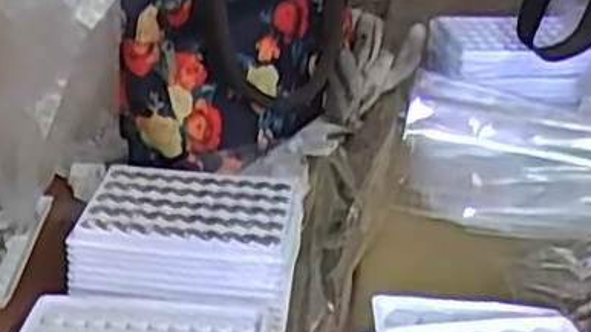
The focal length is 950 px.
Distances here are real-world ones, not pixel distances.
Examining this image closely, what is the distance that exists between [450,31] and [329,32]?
121 mm

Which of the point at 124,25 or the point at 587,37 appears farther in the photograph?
the point at 587,37

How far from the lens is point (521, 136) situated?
2.202ft

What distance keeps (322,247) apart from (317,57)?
0.604 feet

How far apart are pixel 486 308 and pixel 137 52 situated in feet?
0.898

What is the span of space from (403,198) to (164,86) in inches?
6.79

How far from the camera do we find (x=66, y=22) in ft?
1.955

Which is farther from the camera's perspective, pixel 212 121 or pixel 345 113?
pixel 345 113

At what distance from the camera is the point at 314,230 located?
24.61 inches

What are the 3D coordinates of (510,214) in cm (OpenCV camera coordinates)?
(12.8, 2.9, 57.2)

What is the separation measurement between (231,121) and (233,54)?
47mm

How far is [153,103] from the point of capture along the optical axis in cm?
62.1

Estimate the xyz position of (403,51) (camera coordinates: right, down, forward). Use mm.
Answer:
(92, -98, 810)

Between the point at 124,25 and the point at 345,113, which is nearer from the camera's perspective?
the point at 124,25

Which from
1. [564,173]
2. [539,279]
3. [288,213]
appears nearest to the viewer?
[539,279]

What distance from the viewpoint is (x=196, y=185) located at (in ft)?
1.925

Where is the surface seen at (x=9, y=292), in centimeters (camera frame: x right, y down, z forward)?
(-17.0, 7.6, 56.5)

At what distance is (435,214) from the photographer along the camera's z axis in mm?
587

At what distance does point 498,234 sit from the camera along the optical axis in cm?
57.0

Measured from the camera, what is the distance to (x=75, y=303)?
528 millimetres

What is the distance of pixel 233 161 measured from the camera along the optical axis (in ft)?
2.097

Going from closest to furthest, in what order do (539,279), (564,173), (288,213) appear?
(539,279), (288,213), (564,173)

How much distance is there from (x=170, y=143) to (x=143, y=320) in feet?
0.506
